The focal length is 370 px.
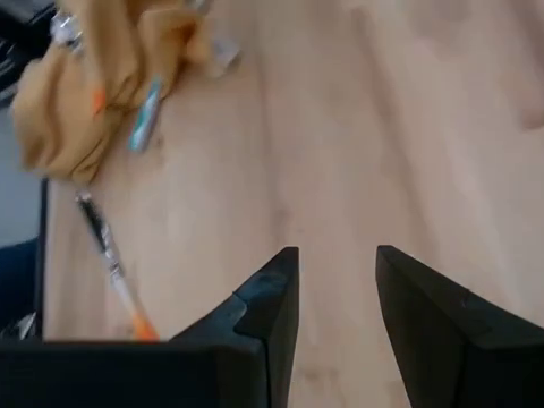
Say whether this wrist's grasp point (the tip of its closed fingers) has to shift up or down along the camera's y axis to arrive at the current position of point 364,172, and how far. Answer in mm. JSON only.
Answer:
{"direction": "up", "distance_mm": 43}

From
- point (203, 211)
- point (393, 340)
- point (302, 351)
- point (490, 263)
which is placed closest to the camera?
point (393, 340)

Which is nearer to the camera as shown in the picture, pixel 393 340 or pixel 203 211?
pixel 393 340

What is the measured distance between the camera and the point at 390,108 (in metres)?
0.274

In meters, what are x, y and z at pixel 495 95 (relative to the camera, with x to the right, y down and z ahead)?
(0.155, -0.075, 0.237)

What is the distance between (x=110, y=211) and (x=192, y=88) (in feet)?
0.517

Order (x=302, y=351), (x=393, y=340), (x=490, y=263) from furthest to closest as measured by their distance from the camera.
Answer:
1. (x=302, y=351)
2. (x=490, y=263)
3. (x=393, y=340)

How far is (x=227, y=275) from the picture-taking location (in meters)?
0.314

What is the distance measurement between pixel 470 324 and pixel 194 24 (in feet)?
1.276

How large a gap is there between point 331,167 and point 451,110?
9.7 centimetres

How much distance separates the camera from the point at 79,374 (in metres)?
0.035

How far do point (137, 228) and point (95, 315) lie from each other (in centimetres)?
9.7

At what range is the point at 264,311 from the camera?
6.5 centimetres

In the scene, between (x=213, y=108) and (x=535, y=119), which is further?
(x=213, y=108)

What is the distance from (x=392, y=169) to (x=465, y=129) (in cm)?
5.6

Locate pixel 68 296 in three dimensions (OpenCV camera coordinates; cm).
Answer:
(-21.6, 9.9, 40.8)

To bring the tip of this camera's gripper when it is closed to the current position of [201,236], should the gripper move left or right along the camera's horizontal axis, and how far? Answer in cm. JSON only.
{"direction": "left", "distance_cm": 8.4}

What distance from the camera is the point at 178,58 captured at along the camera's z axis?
39.4 centimetres

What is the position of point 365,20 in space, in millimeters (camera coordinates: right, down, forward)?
(80, -156, 303)

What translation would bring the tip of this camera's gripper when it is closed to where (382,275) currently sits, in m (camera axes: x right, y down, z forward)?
(0.009, 0.001, -0.011)

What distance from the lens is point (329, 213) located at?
28.0cm

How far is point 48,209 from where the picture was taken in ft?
1.526

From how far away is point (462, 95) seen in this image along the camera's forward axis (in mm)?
248

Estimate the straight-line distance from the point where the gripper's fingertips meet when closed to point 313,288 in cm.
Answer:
17.1

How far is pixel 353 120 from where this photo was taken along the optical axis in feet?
0.944

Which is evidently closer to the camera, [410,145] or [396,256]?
[396,256]

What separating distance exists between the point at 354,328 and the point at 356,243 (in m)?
0.060
